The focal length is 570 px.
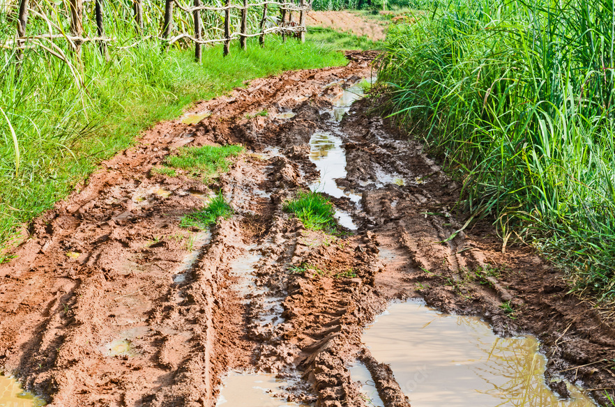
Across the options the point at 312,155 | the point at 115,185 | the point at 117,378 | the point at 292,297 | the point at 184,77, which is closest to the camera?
the point at 117,378

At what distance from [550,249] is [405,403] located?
6.34 feet

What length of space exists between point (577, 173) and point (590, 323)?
1.35 meters

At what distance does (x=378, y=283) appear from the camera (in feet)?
12.7

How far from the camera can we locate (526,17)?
5841 millimetres

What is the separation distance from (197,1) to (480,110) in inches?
268

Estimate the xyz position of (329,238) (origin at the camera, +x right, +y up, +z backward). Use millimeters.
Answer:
(172, -275, -4495)

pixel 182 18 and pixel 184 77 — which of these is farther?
pixel 182 18

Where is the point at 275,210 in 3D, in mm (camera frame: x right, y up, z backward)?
(-276, -63, -4978)

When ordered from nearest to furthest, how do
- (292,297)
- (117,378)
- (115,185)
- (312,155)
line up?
(117,378) → (292,297) → (115,185) → (312,155)

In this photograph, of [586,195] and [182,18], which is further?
[182,18]

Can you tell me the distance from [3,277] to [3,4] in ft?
10.1

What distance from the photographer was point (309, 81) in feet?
38.6

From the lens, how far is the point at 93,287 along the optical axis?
353 centimetres

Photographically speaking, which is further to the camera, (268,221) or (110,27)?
(110,27)

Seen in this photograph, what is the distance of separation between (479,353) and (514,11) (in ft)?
14.6

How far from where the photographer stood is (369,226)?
478 centimetres

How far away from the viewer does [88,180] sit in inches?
204

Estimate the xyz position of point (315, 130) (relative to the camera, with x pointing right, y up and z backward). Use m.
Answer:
(0.11, 1.02, -7.98)

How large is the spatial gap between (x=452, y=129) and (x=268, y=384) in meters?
4.12

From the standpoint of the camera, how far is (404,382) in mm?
2884

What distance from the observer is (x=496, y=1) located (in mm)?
6257

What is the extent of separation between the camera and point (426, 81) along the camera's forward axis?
20.9 feet
